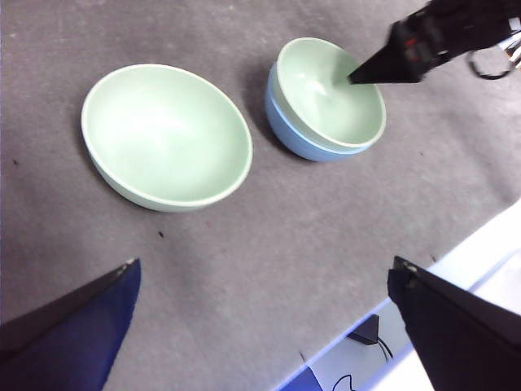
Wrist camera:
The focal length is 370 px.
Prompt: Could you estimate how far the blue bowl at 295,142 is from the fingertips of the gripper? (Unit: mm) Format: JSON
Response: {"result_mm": 278}

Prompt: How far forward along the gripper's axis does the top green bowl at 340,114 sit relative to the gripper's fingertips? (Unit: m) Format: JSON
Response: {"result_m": 0.361}

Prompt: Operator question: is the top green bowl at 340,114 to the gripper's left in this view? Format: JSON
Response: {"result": false}

